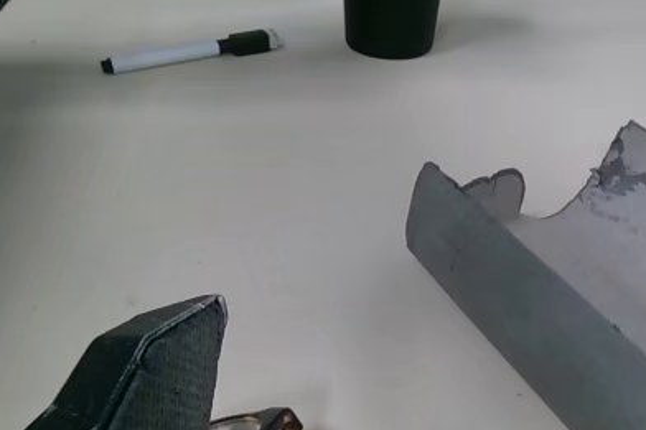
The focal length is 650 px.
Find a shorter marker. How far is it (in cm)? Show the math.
Location: (248, 43)
Edges: (100, 64), (278, 39)
Apparent size = sqrt((278 - 100)^2 + (64 - 39)^2) = 180 px
True size: about 10.9 cm
Distance = focal length * true size / apparent size = 650 * 10.9 / 180 = 39.4 cm
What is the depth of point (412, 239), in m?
0.248
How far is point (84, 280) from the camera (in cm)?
23.3
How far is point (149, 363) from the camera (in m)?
0.072
